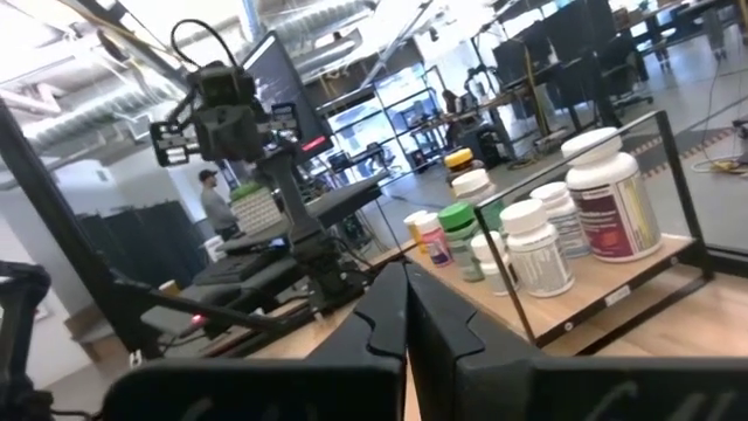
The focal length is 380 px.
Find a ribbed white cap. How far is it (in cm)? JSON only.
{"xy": [523, 216], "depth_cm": 37.6}
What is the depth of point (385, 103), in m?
5.192
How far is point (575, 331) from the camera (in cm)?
38.7
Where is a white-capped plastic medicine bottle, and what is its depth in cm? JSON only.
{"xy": [603, 176], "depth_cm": 36.2}
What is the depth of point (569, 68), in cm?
397.2
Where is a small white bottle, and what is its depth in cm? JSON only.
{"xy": [533, 244], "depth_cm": 37.7}
